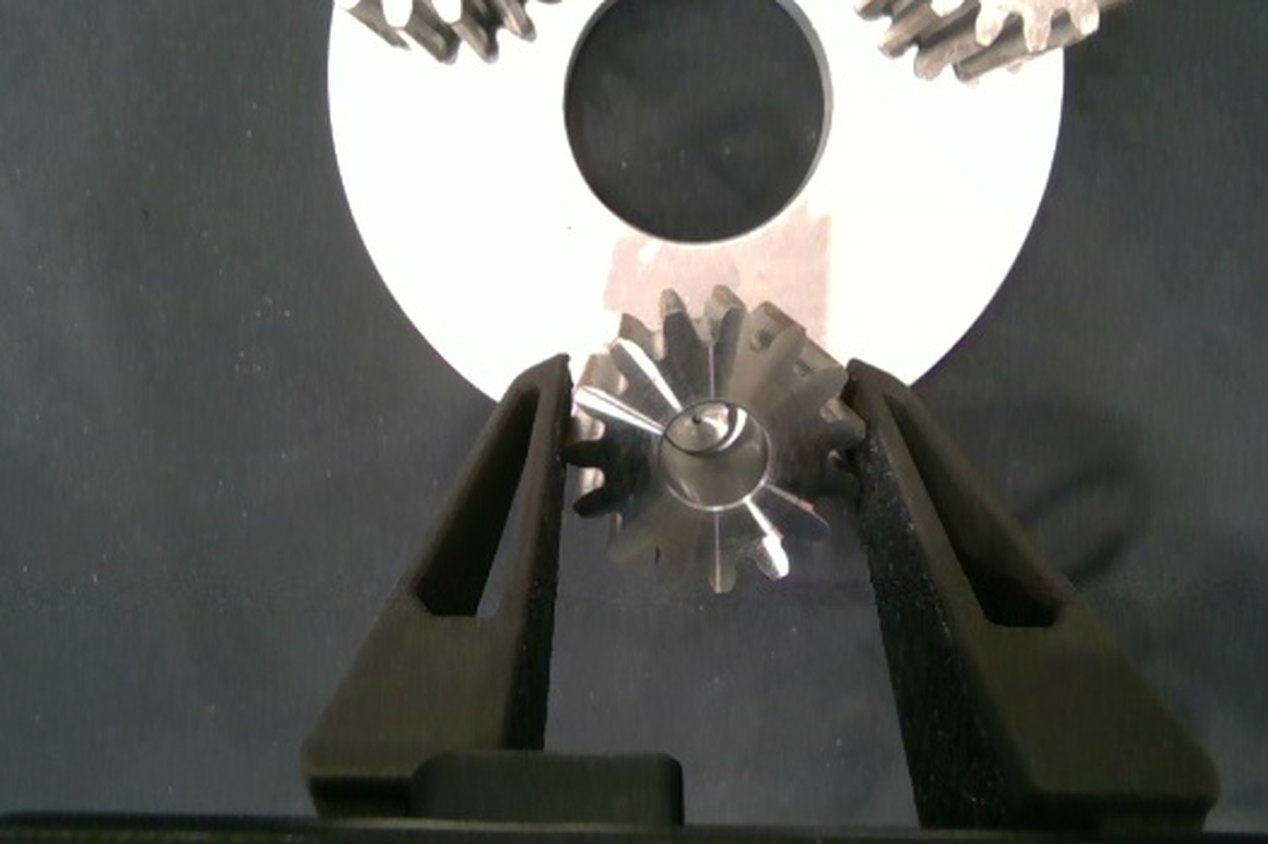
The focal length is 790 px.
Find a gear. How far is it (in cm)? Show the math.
Position in the image: (717, 430)
Opposite edges: (656, 565), (769, 304)
Size in the image = √((769 − 656)² + (565 − 304)²) = 284 px
Actual size ≈ 4.3 cm
Distance from the camera = focal length × actual size / size in the image = 790 × 4.3 / 284 = 12.0 cm
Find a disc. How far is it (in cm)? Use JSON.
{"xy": [512, 266], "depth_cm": 15.3}
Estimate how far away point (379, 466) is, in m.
0.168
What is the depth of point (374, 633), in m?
0.074
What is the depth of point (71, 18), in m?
0.147
